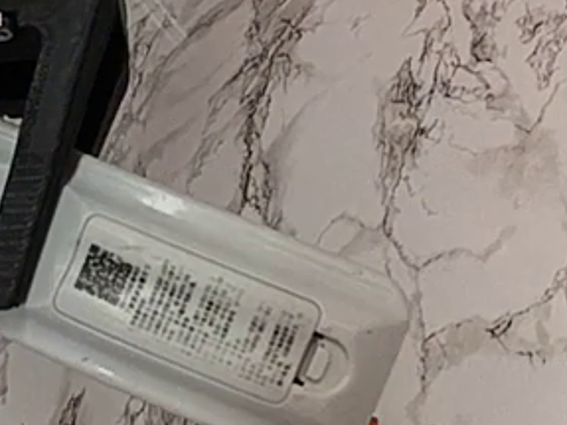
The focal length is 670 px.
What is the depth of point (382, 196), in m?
0.372
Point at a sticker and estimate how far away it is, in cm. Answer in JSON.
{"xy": [131, 287], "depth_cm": 14.5}
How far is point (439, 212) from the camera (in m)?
0.342
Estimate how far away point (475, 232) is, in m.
0.322
